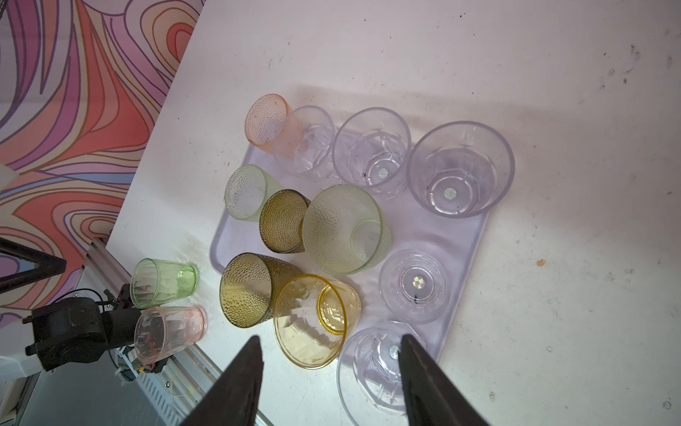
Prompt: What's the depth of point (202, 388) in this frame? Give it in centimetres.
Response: 38.7 cm

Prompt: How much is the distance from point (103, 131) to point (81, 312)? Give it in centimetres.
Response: 41.5 cm

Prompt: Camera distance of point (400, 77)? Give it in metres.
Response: 0.345 m

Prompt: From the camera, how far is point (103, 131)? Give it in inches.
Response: 22.5 in

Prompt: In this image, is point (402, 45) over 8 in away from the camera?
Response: Yes

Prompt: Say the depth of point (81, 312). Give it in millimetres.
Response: 374 mm

